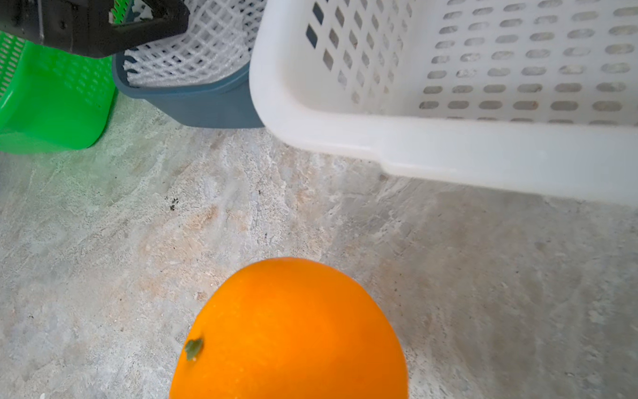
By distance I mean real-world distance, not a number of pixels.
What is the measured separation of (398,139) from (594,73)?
0.147 meters

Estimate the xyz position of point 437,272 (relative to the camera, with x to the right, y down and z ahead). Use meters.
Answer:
(0.065, 0.039, 0.186)

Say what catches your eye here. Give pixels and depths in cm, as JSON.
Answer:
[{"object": "bare orange", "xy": [290, 356], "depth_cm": 6.9}, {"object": "white basket", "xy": [477, 154], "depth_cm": 9.6}]

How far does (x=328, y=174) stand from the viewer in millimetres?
229

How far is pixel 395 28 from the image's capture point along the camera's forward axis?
0.214 m

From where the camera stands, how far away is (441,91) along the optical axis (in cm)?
21.2

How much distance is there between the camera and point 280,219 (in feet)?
0.758

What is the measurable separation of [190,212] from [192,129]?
77mm

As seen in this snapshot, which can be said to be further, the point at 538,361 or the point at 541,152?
the point at 538,361

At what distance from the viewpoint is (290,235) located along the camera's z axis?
22.4 cm

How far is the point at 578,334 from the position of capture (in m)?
0.158

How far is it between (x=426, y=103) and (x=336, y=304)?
0.165 meters

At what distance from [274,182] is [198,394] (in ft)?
0.603

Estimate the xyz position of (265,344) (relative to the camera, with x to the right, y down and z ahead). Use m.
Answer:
(-0.013, 0.031, 0.070)

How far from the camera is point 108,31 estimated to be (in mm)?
194

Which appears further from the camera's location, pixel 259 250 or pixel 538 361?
pixel 259 250

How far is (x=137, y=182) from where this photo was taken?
302 millimetres

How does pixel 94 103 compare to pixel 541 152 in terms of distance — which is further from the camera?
pixel 94 103
